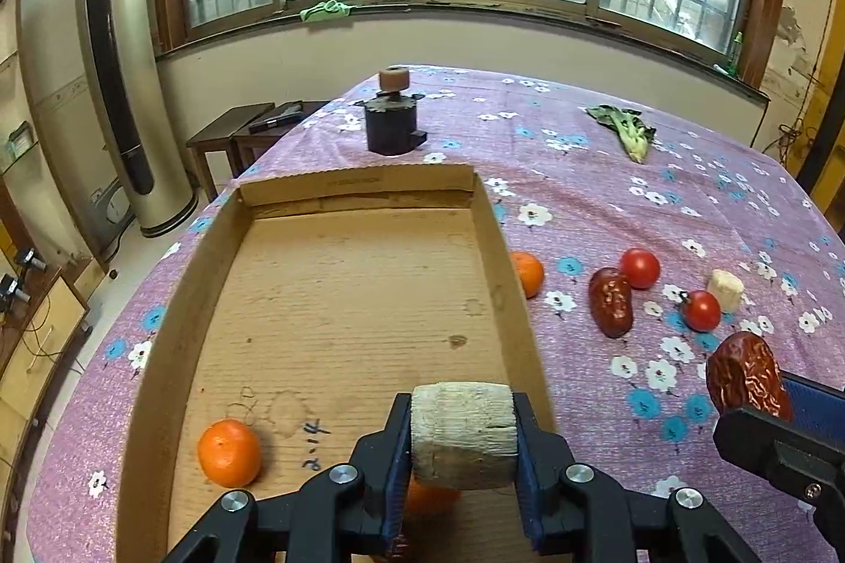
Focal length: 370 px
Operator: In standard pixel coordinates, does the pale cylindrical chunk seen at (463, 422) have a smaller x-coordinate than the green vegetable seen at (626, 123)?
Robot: Yes.
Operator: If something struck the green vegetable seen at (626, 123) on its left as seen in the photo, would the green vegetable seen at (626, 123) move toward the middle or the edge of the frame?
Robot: The edge.
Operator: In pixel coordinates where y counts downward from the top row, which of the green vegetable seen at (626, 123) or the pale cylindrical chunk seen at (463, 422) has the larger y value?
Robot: The pale cylindrical chunk.
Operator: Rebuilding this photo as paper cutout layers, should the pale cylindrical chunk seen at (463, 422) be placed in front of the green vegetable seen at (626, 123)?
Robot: Yes.
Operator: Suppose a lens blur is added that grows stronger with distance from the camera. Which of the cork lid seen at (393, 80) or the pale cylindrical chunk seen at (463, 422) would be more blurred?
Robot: The cork lid.
